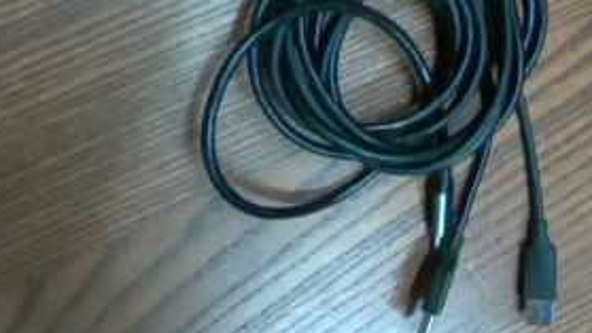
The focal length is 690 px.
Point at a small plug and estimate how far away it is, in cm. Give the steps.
Pixel: (537, 253)
Edges: (538, 221), (538, 323)
Span in pixels = 323 - 221 = 102 px
Actual span ≈ 4.7 cm
Depth = focal length × actual span / span in pixels = 690 × 4.7 / 102 = 31.8 cm
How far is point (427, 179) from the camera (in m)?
0.30
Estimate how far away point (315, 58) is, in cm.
26.6
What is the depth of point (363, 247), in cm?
29.8
